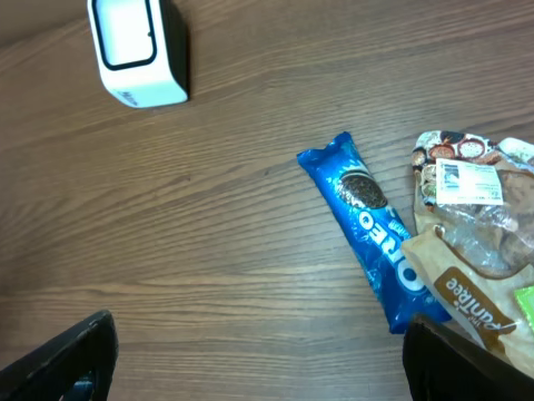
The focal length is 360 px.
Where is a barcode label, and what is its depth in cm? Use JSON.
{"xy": [467, 179], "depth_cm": 29.9}
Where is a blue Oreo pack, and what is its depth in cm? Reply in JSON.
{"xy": [368, 218], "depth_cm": 33.5}
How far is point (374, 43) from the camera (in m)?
0.378
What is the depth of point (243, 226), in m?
0.405
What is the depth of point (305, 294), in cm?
37.7
